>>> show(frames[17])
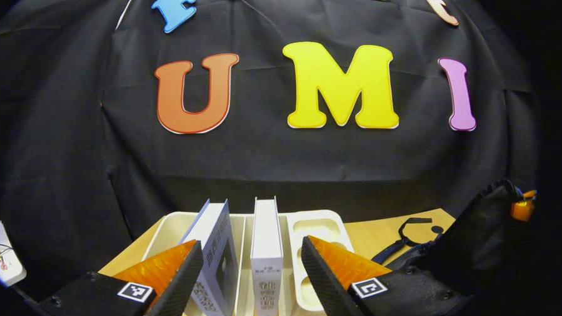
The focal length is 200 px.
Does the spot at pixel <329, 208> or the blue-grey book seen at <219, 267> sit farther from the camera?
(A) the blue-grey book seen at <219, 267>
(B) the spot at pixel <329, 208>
(B)
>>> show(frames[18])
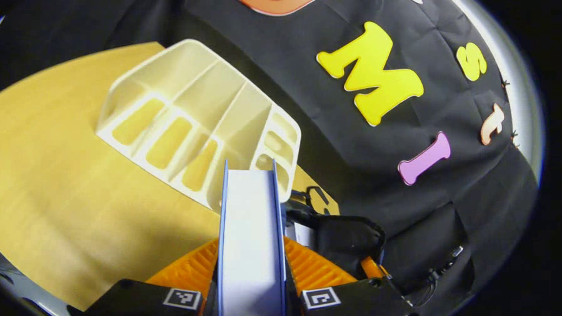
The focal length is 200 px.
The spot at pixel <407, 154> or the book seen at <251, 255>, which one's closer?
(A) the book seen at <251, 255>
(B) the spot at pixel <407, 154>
(A)
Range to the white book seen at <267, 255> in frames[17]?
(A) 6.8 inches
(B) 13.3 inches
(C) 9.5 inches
(A)
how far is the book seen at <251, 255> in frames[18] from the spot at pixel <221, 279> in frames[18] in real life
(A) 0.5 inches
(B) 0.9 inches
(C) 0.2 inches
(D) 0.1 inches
(B)
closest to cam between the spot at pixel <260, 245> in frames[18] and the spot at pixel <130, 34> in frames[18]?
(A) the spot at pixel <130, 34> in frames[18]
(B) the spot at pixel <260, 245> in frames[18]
(B)
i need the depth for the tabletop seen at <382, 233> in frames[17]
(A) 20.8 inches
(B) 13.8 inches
(A)
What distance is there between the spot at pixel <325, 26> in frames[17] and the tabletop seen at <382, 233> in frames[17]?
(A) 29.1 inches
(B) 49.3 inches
(A)
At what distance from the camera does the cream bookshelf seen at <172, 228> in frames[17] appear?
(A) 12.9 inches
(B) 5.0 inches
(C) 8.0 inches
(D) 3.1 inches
(A)
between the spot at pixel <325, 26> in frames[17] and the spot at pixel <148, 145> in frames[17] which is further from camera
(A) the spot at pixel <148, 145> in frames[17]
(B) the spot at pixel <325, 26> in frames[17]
(A)
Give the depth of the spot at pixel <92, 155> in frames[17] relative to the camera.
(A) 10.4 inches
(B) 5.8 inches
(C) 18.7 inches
(C)
